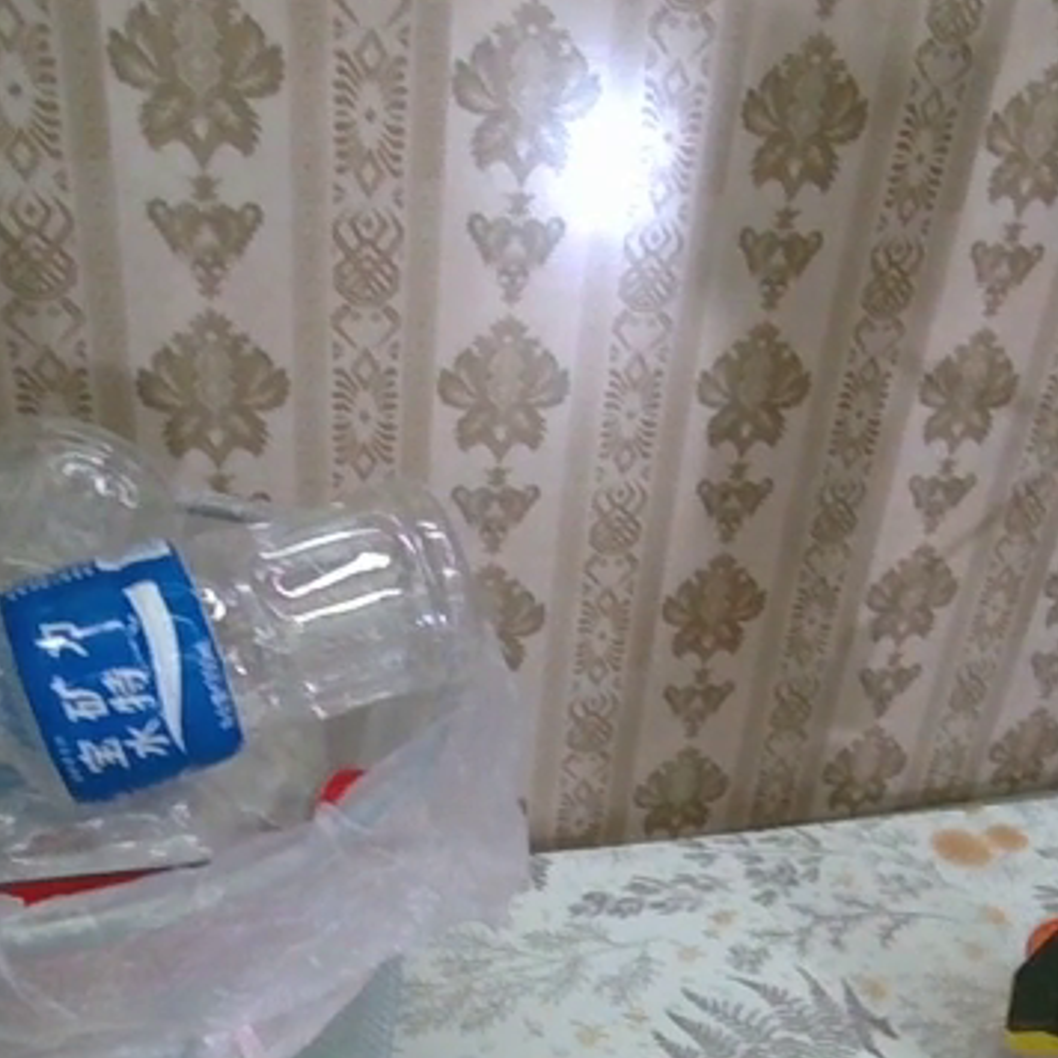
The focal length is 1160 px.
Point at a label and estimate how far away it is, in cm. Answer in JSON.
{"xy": [114, 640], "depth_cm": 28.9}
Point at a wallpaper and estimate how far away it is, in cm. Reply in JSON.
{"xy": [919, 378], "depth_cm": 66.1}
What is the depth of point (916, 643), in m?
0.771
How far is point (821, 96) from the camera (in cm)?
55.8
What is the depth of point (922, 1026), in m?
0.641
